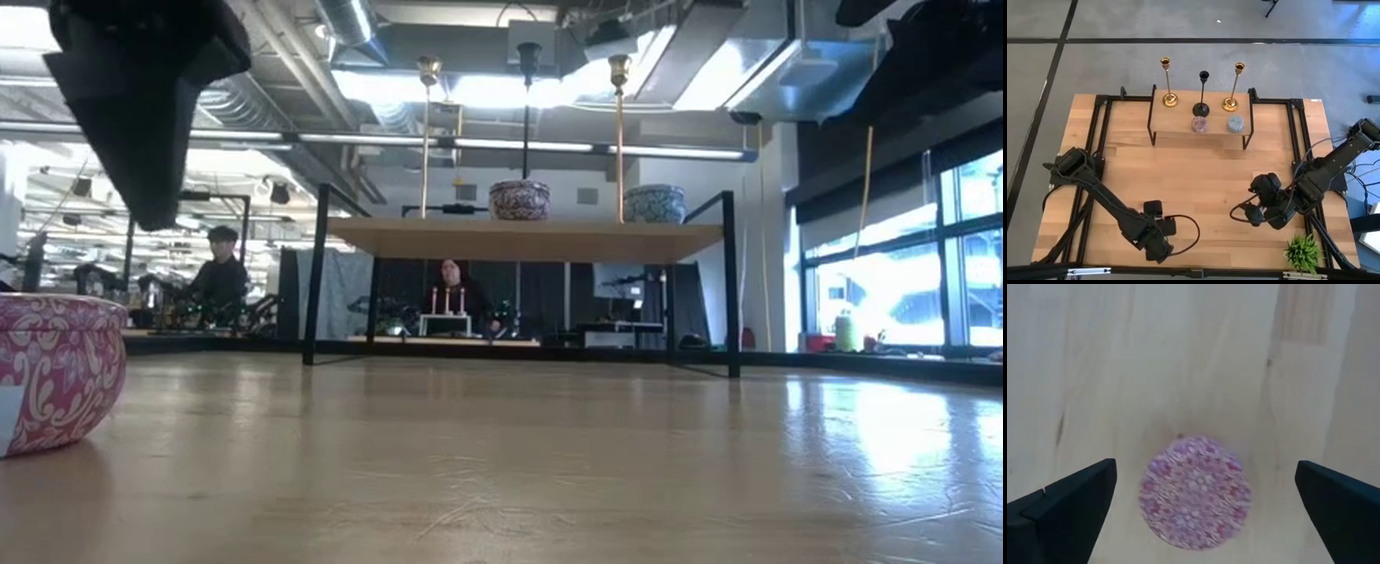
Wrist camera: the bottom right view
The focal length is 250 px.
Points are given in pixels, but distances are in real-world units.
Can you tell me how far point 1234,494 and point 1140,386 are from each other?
0.310 ft

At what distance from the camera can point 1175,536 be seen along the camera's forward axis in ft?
0.45

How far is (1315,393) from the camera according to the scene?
0.550ft

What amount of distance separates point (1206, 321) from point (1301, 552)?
6.78 inches

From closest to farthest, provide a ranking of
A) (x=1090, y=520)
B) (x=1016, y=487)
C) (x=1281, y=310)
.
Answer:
(x=1090, y=520) → (x=1281, y=310) → (x=1016, y=487)

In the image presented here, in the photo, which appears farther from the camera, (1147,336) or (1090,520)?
(1147,336)

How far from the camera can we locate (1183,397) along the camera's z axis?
0.565 feet

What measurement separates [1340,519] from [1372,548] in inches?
0.47

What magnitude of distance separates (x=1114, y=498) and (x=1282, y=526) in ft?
0.40

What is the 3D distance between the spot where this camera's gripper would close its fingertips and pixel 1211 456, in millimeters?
24

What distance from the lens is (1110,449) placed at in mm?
178

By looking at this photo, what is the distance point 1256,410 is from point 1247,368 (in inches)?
1.12

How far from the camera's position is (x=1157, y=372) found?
17.2cm

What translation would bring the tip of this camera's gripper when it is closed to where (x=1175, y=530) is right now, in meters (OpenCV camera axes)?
(-0.015, 0.039, 0.028)

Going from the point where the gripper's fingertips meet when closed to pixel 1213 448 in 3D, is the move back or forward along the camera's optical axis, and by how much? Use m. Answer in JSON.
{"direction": "forward", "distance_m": 0.026}

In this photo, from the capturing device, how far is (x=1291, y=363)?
16.7 centimetres

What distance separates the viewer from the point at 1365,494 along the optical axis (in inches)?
2.91

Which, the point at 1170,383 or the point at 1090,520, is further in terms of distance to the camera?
the point at 1170,383

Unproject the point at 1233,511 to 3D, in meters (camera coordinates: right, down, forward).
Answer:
(0.021, 0.047, 0.135)

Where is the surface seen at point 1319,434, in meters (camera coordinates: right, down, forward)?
(0.084, 0.007, 0.170)

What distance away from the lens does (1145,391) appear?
17.3 centimetres

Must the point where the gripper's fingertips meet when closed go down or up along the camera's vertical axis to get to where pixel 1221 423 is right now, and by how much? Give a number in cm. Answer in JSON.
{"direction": "up", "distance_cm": 2.0}

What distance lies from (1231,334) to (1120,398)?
87mm

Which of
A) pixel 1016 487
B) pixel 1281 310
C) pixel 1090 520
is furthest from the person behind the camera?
pixel 1016 487

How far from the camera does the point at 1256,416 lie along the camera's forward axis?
0.17 metres

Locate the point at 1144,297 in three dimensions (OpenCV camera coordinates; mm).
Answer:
(-33, -85, 167)

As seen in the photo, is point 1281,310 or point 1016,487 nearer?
point 1281,310
